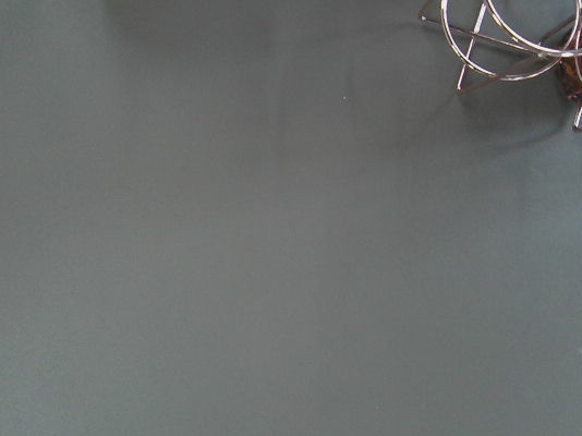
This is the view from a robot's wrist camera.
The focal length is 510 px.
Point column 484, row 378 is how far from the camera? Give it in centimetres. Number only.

38.9

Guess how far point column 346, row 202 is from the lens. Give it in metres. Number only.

0.379

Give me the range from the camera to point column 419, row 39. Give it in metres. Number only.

0.373

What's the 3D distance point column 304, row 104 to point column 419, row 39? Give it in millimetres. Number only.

97

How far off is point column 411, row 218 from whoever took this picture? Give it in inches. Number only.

15.0

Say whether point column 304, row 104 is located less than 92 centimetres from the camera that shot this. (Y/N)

Y

